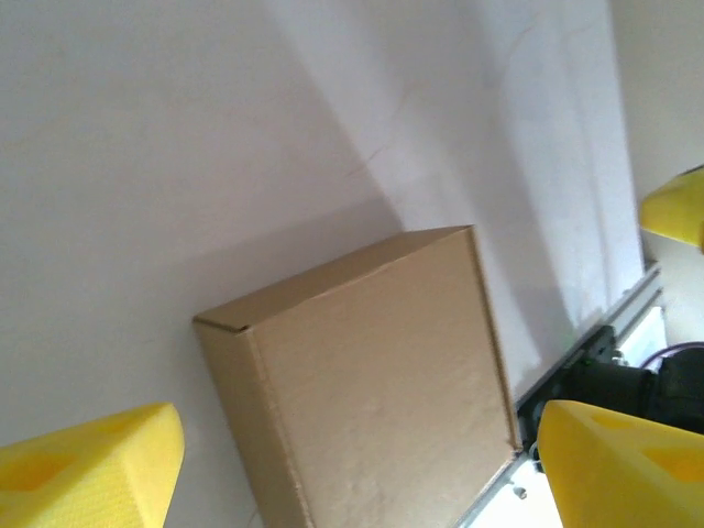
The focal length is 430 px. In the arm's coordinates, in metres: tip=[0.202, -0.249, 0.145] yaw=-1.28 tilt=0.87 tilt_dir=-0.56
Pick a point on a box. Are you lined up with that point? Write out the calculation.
Box: at (358, 371)
Going straight down, the gripper lands at: (169, 363)
Gap right in the picture ≈ 0.066 m
Gap up in the picture ≈ -0.005 m
Picture right, in the arm's axes = (cos(yaw), sin(yaw)) = (cos(-1.28), sin(-1.28)) = (0.287, -0.958)
Picture up, in the arm's axes = (-sin(yaw), cos(yaw)) = (0.958, 0.287)
Move = gap right × picture right + gap up × picture up = 0.066 × (0.287, -0.958) + (-0.005) × (0.958, 0.287) = (0.014, -0.065) m
New position = tip + move = (0.202, -0.249) + (0.014, -0.065) = (0.216, -0.314) m
Length of the move = √(0.014² + (-0.065)²) = 0.066 m
Lined up (within 0.02 m)? 0.066 ≥ 0.02, so no
